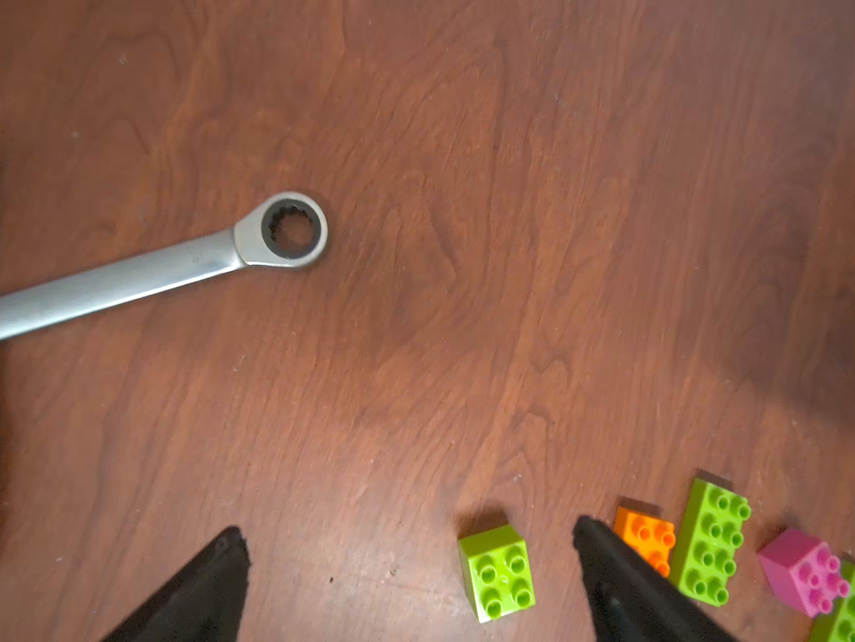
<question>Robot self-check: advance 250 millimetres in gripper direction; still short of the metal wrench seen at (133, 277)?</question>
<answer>No.</answer>
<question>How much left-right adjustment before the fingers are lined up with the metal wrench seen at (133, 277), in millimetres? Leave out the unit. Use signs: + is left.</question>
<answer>136</answer>
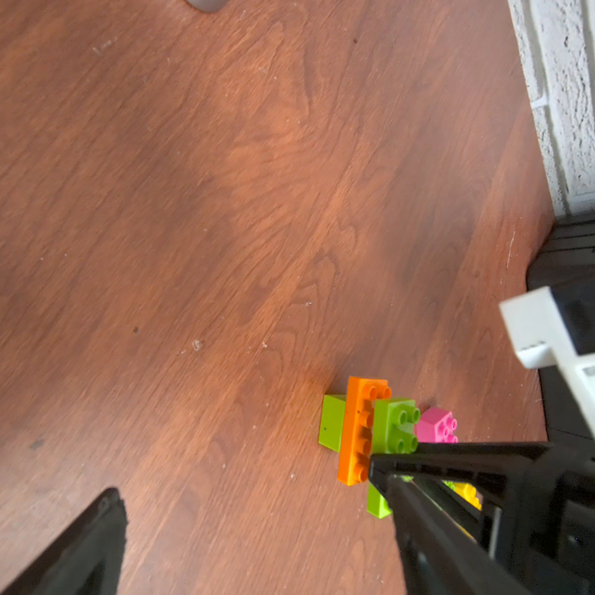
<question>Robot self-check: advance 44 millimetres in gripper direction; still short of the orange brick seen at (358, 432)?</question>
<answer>Yes.</answer>
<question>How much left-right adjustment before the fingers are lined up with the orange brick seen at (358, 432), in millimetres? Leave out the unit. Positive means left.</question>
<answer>-62</answer>
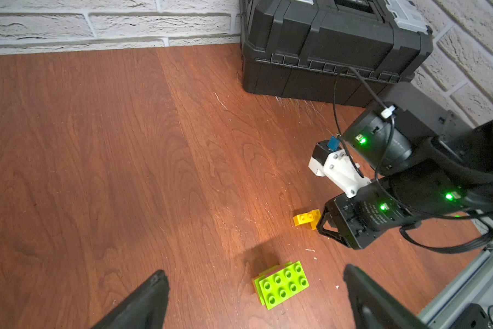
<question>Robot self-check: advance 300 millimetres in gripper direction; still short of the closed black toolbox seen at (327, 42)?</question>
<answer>Yes.</answer>
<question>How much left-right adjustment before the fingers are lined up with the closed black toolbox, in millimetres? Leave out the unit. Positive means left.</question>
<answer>-136</answer>
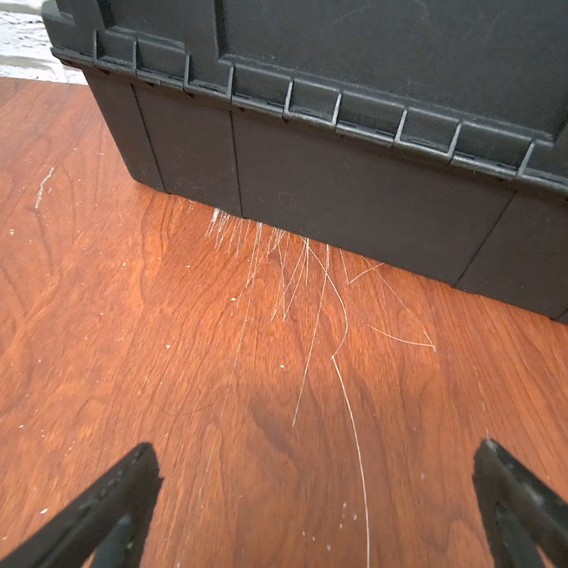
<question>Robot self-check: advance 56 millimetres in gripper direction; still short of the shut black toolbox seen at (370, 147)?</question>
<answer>Yes.</answer>
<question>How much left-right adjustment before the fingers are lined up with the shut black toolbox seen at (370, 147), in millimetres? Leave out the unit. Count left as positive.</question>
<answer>-24</answer>
